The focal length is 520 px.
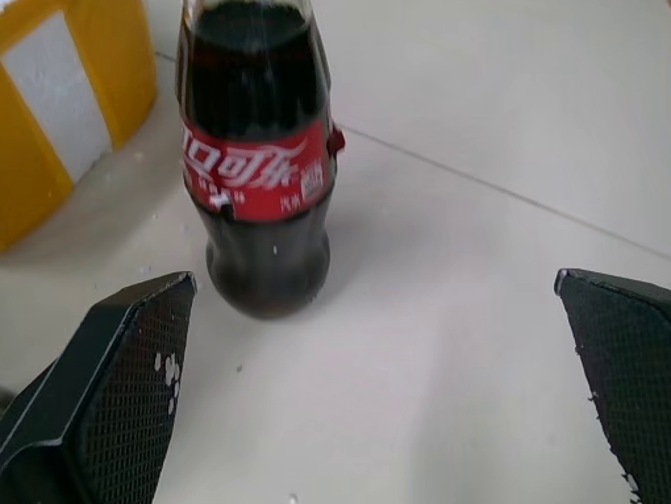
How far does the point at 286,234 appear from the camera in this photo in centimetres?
19.3

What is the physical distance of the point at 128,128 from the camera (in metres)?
0.302

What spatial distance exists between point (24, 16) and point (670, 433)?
252 mm

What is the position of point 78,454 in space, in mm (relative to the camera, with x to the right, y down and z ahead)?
(-29, 23, 56)

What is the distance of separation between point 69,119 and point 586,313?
250 mm

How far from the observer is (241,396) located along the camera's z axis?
22.4 cm

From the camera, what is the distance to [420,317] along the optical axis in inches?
10.04

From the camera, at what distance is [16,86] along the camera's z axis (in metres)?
0.214

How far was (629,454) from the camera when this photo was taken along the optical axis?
0.081 meters

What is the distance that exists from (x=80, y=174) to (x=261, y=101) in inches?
6.90

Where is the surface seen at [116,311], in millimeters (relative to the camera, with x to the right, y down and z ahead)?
(-31, 8, 71)

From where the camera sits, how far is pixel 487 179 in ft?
1.032

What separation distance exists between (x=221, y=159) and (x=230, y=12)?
0.043m

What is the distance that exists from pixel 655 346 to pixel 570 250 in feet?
0.749

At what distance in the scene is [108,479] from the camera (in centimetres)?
6.1

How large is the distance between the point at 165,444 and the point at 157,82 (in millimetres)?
310

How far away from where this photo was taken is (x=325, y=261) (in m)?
0.253

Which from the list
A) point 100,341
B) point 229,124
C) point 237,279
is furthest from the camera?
point 237,279

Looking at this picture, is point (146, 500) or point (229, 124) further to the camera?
point (229, 124)

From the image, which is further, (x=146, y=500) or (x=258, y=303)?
(x=258, y=303)

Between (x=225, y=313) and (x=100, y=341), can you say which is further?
(x=225, y=313)

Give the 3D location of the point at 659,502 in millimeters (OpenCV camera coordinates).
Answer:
(45, 35, 75)

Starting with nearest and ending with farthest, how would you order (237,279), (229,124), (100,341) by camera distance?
(100,341) → (229,124) → (237,279)
